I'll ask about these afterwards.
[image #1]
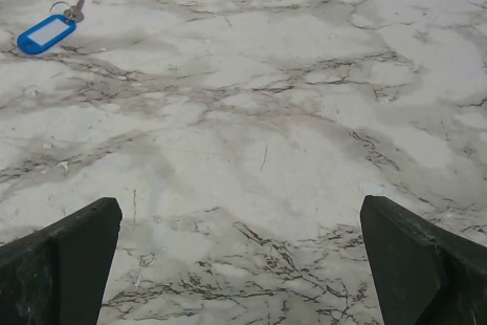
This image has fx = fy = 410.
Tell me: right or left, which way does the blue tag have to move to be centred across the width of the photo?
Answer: right
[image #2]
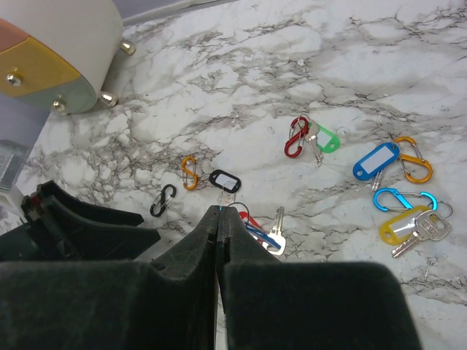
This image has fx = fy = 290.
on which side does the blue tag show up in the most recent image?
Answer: right
